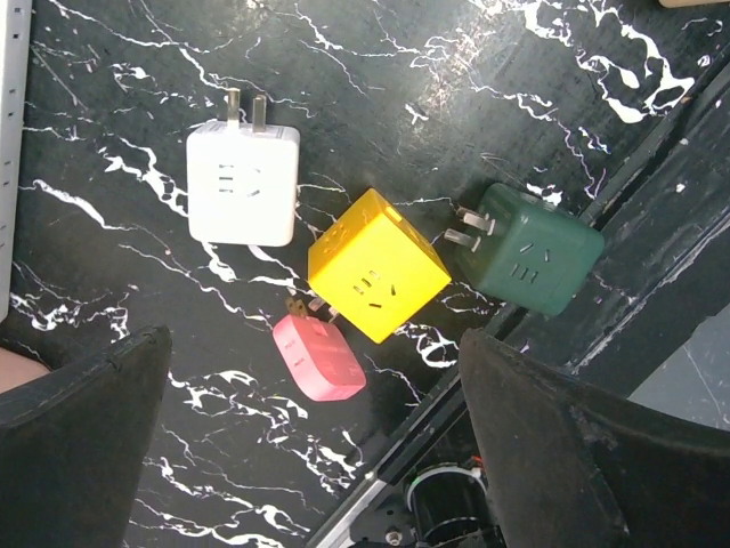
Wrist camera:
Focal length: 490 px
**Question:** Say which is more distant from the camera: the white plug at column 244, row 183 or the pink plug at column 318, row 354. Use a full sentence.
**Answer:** Out of the white plug at column 244, row 183 and the pink plug at column 318, row 354, the one further from the camera is the pink plug.

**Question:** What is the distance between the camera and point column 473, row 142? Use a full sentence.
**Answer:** The camera is separated from point column 473, row 142 by 12.3 inches.

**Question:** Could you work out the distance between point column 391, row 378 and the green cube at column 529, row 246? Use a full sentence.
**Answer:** The green cube at column 529, row 246 lies at a distance from point column 391, row 378 of about 6.1 inches.

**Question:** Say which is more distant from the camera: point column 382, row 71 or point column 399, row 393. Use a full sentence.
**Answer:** Out of point column 382, row 71 and point column 399, row 393, the one further from the camera is point column 399, row 393.

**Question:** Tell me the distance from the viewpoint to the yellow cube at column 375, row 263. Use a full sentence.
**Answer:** In camera coordinates, the yellow cube at column 375, row 263 has a depth of 10.8 inches.

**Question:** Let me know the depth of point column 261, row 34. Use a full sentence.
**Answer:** From where the picture was taken, point column 261, row 34 is about 10.8 inches away.

